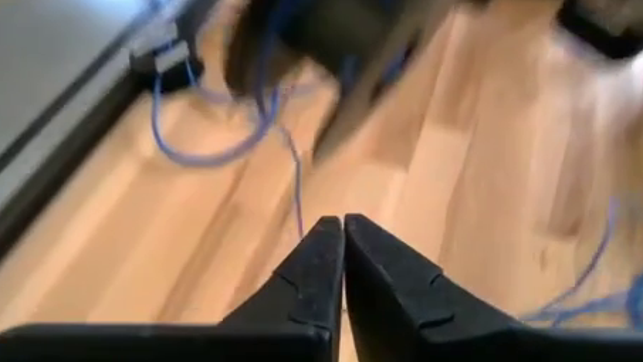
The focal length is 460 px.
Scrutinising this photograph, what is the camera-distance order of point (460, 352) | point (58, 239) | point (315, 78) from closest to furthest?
point (460, 352)
point (58, 239)
point (315, 78)

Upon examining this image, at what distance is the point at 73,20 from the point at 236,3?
2.12m

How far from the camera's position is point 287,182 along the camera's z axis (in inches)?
14.82

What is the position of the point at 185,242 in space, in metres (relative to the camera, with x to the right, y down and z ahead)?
(-0.105, 0.046, 0.348)

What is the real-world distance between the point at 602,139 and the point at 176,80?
1.262ft

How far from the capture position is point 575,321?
0.29 metres

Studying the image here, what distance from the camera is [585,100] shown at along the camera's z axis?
0.41 m

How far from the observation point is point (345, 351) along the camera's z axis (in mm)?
291

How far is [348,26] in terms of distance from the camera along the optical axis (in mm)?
135

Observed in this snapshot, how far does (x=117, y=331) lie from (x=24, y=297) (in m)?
0.36

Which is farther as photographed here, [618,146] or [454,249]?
[618,146]

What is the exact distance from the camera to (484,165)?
374mm

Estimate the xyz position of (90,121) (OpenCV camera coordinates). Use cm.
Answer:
(-21.6, -5.6, 41.3)

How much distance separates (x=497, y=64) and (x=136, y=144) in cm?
35.0

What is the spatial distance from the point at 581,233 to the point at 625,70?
193 millimetres

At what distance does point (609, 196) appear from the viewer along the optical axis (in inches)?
13.71

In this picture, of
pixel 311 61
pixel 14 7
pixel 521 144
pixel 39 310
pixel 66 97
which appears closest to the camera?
pixel 311 61

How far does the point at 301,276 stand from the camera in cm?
7.4

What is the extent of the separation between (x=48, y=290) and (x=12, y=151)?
1.66 meters

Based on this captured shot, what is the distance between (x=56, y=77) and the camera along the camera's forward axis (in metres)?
1.93

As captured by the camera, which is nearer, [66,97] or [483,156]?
[483,156]

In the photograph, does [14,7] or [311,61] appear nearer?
[311,61]

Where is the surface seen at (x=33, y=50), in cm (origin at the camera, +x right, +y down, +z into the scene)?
(-137.7, -62.3, 207.5)
